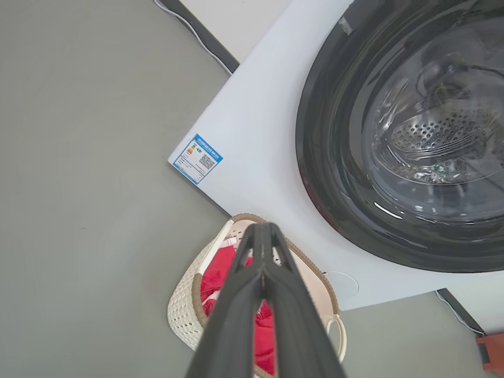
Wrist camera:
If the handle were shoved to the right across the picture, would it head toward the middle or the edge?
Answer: the edge
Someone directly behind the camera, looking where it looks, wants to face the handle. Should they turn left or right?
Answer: right
